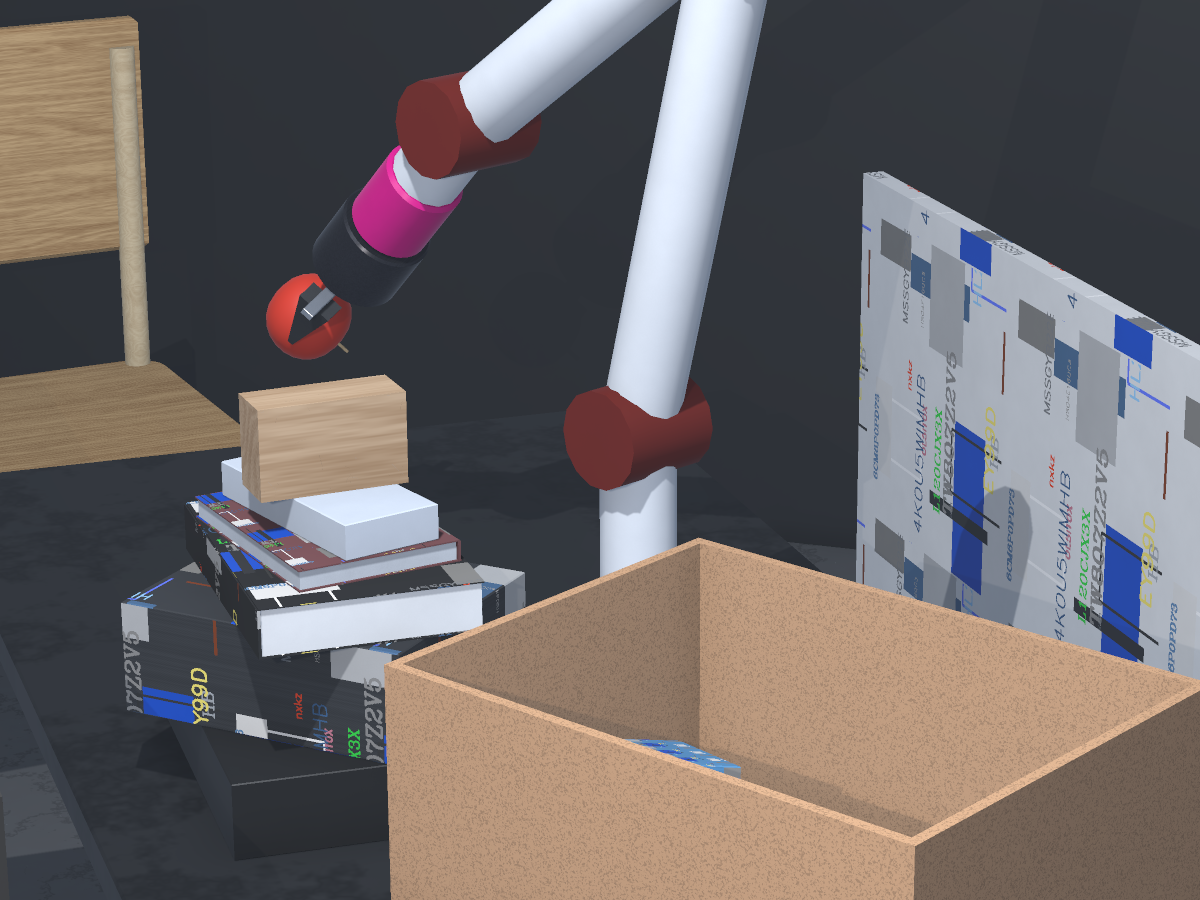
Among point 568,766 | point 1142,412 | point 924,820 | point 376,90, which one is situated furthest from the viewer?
point 376,90

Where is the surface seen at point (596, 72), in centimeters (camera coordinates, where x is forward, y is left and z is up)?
(438.4, 0.5, 50.0)

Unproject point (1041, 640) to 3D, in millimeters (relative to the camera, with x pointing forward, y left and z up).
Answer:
(2049, -273, -118)

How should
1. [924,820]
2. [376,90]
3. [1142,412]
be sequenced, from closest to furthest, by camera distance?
[924,820] < [1142,412] < [376,90]

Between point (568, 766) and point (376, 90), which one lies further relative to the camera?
point (376, 90)

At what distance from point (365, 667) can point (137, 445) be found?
1338mm

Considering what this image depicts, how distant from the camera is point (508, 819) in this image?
77.87 inches

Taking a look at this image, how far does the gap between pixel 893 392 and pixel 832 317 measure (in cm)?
128.9

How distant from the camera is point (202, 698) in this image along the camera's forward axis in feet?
7.279

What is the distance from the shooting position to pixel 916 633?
2115 mm

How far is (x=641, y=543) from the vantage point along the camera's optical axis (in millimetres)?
2372

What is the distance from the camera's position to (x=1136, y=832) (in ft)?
6.389

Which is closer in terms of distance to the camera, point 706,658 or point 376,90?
point 706,658

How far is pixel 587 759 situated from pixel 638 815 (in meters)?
0.046

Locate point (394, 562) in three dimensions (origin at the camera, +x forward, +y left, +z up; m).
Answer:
(2.175, 0.135, -0.074)

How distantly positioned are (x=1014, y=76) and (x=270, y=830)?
2.293 m

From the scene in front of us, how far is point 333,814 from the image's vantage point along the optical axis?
2161mm

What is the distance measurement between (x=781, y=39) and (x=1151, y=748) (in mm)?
2451

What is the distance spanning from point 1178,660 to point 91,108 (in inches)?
60.04

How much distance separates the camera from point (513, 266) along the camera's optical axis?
14.791 ft

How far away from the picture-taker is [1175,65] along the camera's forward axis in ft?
13.538

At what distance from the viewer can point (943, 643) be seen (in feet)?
6.896

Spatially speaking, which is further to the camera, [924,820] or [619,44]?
[619,44]
